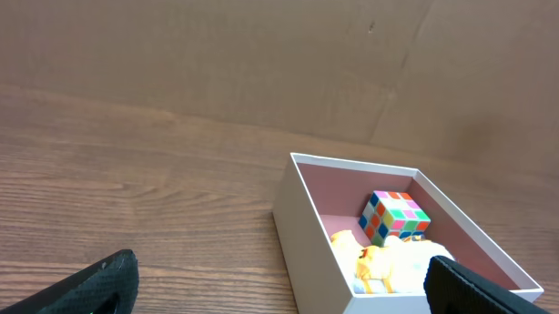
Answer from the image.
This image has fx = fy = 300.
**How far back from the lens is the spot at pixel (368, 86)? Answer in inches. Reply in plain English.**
The camera is 24.1 in from the spot at pixel (368, 86).

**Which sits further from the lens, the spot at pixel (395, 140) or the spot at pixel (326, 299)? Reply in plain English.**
That's the spot at pixel (395, 140).

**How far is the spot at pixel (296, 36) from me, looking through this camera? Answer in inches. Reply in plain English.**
Estimated at 21.2 in.

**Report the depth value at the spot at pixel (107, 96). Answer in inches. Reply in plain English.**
It's about 21.4 in away.

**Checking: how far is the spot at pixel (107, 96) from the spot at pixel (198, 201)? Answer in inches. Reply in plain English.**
Around 12.6 in.

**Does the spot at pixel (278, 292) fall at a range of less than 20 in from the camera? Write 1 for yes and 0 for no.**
1

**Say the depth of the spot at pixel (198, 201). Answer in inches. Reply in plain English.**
I'd say 14.7 in.

